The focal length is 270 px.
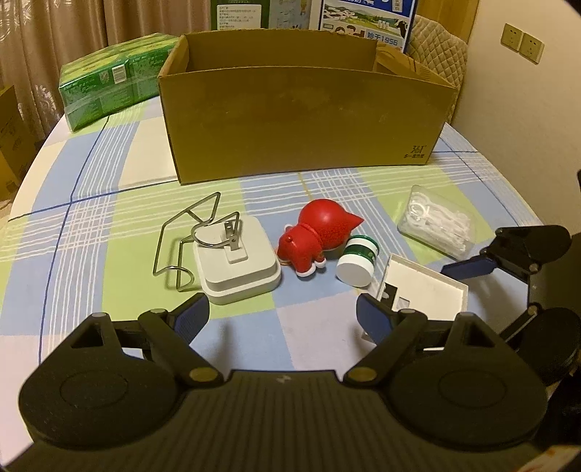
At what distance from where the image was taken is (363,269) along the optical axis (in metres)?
0.202

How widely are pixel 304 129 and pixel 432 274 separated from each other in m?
0.191

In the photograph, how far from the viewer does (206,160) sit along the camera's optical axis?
0.269 metres

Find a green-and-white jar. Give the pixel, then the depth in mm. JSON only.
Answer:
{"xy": [358, 261], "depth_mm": 202}

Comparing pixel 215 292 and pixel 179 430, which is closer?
pixel 179 430

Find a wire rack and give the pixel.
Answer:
(210, 244)

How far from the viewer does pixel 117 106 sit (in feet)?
1.260

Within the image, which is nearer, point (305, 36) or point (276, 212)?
point (276, 212)

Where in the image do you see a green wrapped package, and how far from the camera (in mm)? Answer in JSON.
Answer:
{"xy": [108, 84], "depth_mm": 341}

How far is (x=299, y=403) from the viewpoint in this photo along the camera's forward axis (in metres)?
0.051

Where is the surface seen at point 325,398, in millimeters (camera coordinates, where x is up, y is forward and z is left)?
(-38, 52, -9)

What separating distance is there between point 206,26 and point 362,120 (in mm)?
1295

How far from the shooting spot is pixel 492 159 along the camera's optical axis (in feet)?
2.438

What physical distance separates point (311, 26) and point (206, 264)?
654 millimetres

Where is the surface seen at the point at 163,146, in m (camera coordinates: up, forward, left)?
(0.115, 0.330, 0.163)

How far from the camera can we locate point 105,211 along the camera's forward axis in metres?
0.254

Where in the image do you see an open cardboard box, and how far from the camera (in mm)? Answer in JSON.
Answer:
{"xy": [301, 120], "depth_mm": 254}

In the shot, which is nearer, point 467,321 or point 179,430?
point 179,430

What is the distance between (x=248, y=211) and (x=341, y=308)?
13.0cm

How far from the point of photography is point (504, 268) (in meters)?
0.166

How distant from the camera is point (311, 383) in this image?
0.058 metres
